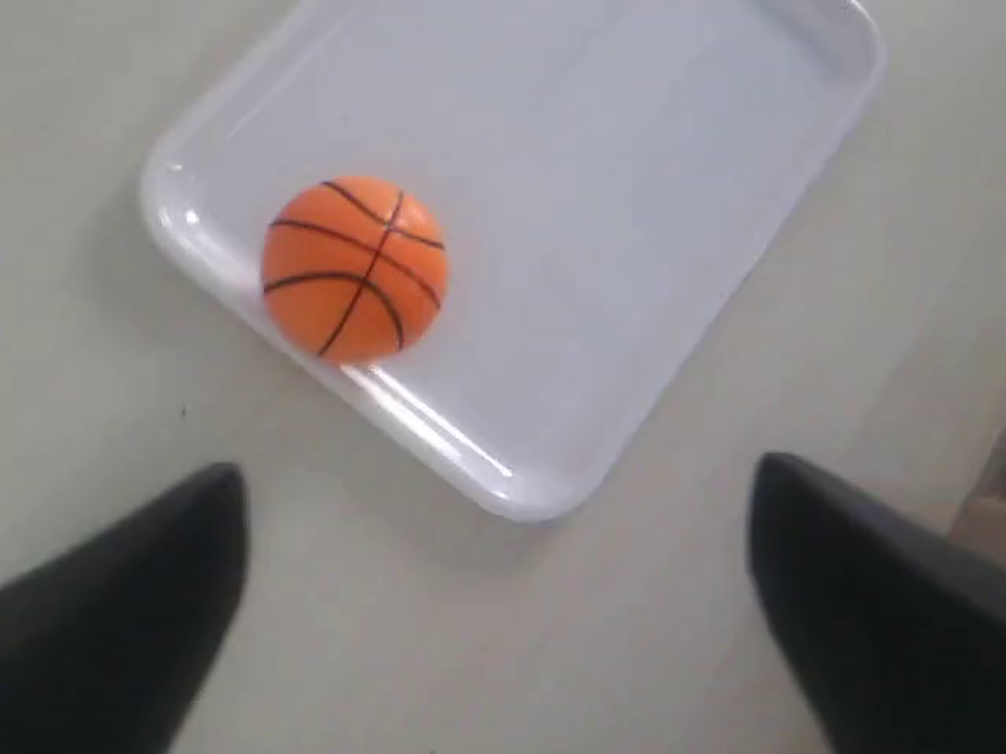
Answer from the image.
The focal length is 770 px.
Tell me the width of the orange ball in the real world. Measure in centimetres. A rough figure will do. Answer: 6 cm
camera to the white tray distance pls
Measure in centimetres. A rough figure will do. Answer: 31 cm
